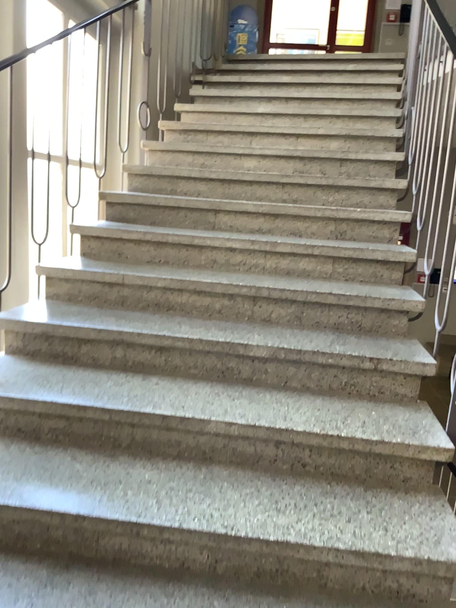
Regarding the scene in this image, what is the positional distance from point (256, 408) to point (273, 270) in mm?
855

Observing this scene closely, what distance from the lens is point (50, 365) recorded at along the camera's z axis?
6.24 feet

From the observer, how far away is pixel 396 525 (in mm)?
1339

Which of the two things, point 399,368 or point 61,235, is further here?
point 61,235

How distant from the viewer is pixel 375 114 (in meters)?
3.44

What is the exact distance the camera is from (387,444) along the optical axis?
1.50 meters

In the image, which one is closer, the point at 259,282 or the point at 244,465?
the point at 244,465

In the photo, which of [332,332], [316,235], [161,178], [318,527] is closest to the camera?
[318,527]

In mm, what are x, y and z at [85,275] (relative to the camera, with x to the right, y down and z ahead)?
(-614, -95, 2207)

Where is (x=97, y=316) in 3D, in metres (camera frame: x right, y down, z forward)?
(-0.53, 0.08, 2.09)

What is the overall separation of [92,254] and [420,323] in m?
1.52

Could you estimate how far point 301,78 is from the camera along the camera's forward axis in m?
4.10

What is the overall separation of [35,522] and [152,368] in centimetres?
68

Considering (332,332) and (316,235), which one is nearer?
(332,332)

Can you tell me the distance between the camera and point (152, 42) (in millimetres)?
3566

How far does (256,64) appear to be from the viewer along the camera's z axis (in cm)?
439

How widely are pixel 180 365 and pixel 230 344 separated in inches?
8.0

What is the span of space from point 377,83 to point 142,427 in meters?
3.38

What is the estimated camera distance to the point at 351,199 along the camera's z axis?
2689 mm

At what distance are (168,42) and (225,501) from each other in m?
3.51

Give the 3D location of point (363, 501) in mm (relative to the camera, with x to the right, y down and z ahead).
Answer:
(383, 573, 1430)

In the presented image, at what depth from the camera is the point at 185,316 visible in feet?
6.99

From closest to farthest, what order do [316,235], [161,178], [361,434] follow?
[361,434]
[316,235]
[161,178]
